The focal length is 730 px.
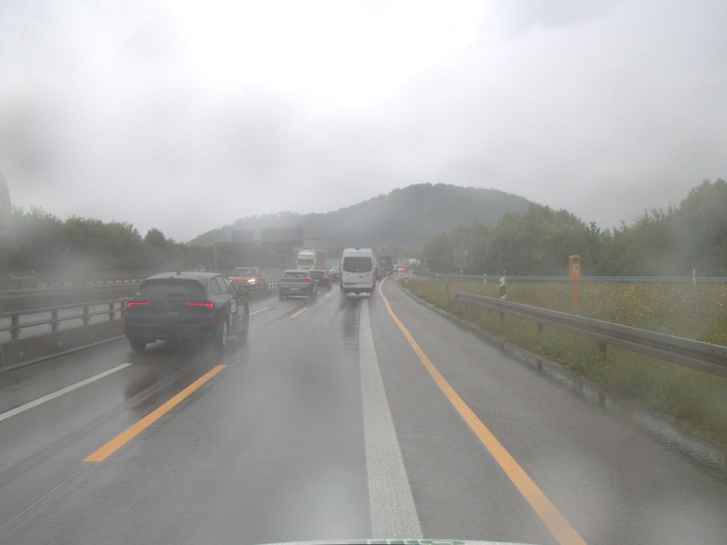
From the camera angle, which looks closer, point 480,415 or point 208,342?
point 480,415

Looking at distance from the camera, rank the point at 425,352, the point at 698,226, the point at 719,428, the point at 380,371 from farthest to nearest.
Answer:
the point at 698,226
the point at 425,352
the point at 380,371
the point at 719,428

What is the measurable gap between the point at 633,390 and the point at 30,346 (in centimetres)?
905

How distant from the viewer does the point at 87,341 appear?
47.6 feet

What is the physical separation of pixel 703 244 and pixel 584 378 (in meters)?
46.0

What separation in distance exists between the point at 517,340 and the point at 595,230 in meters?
56.7

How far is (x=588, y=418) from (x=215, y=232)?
24.6 feet

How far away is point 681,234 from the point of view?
54.2 metres

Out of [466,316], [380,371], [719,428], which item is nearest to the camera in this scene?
[719,428]

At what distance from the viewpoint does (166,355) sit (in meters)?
12.7

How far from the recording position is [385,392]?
928 centimetres

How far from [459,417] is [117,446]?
3386 mm

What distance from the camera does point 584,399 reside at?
28.8 ft

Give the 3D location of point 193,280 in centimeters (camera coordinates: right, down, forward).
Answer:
(-297, 13, 1286)

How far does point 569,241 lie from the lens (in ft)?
239

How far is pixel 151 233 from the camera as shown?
12663 mm

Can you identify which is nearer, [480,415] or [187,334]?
[480,415]

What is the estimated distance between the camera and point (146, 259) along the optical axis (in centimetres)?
1264

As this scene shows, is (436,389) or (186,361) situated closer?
(436,389)

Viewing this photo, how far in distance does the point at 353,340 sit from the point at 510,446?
32.8 meters

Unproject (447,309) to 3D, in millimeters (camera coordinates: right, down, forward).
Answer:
(3404, 1410, 29562)

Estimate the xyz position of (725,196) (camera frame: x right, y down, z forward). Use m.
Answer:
(25.92, -5.19, 52.33)

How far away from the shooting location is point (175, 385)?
12.6 metres
